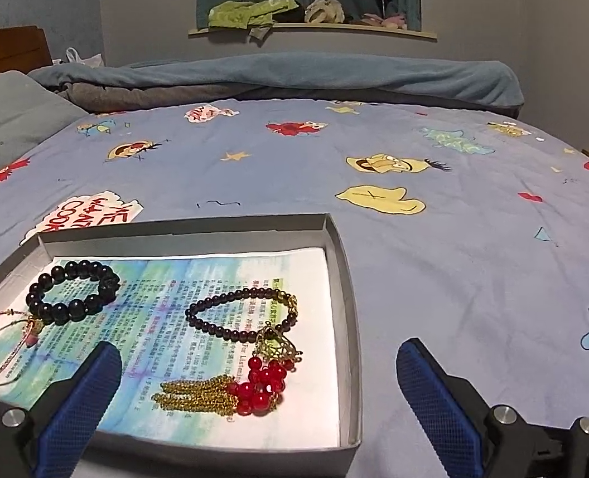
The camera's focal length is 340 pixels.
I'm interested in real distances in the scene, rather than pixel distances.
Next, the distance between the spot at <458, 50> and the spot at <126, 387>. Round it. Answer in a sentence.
From the spot at <458, 50> to the spot at <126, 387> it is 250 cm.

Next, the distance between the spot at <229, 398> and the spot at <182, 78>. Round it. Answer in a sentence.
From the spot at <229, 398> to the spot at <182, 78> it is 111 cm.

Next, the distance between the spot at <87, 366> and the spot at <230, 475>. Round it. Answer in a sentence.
From the spot at <87, 366> to the spot at <230, 475> it is 9 cm.

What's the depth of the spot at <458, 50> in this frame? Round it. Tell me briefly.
The spot at <458, 50> sits 187 cm from the camera.

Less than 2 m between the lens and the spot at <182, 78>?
Yep

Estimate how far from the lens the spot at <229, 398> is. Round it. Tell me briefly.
The spot at <229, 398> is at a depth of 17 cm.

